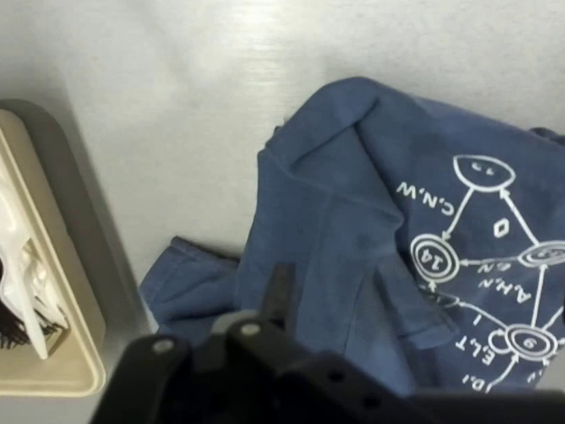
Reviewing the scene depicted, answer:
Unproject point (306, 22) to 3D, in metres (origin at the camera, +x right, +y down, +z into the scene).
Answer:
(0.013, -0.101, 0.268)

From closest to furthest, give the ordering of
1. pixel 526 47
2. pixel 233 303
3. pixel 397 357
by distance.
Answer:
pixel 526 47
pixel 397 357
pixel 233 303

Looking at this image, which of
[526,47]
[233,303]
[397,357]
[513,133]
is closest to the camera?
[513,133]

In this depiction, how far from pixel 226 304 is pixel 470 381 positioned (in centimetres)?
16.3

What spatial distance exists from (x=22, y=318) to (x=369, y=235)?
27.4cm

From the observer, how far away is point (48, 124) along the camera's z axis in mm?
338

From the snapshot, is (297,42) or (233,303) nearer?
(297,42)

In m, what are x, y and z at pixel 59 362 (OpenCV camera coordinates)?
(-0.164, 0.112, 0.388)

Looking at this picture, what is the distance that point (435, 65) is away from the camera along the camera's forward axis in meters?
0.259

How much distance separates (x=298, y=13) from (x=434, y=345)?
205 mm

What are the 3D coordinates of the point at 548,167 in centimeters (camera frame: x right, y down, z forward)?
(11.3, -1.9, 20.4)

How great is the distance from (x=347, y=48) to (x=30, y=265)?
26.5cm

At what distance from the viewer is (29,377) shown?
1.270ft

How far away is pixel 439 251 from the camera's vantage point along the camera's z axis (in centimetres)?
24.9

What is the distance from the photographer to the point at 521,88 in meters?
0.253

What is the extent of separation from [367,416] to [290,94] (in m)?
0.230

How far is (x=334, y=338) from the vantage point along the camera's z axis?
0.282m

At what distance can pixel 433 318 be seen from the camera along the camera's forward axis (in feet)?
0.899

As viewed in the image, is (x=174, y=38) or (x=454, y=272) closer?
(x=454, y=272)

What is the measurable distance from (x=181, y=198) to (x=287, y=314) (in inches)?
8.72

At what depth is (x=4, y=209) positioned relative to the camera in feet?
1.165

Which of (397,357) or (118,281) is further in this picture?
(118,281)

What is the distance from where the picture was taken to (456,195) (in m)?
0.233
